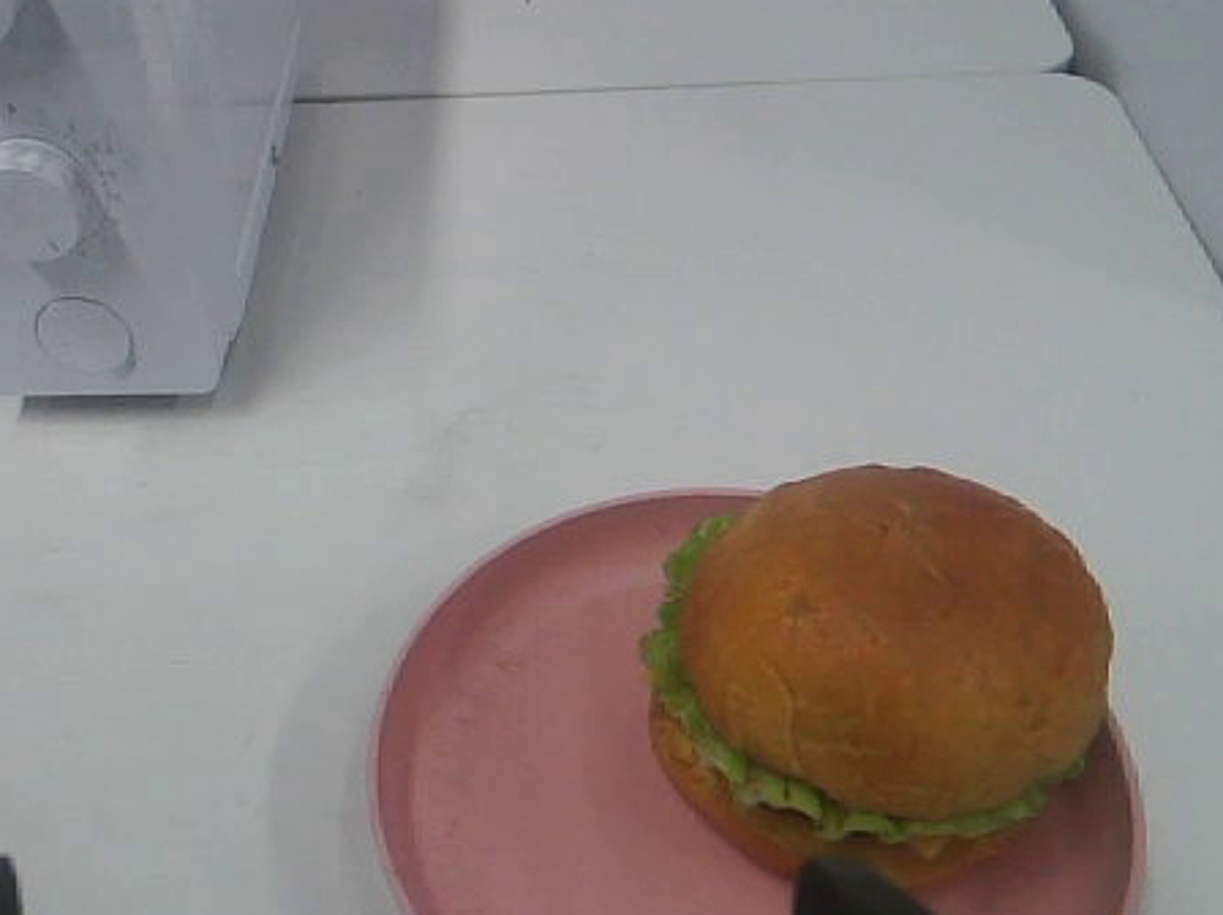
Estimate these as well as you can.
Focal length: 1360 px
Imagine looking back at the camera from the far side of the scene. Would the round button @ (77, 333) be on your right or left compared to the burger?
Answer:
right
If the two vertical halves of the frame changed places, would the burger be found to the right of the centre line?
Answer:
no
Using top-left origin pixel coordinates, which of the round button @ (77, 333) or the burger has the maximum vertical coordinate?
Answer:
the burger
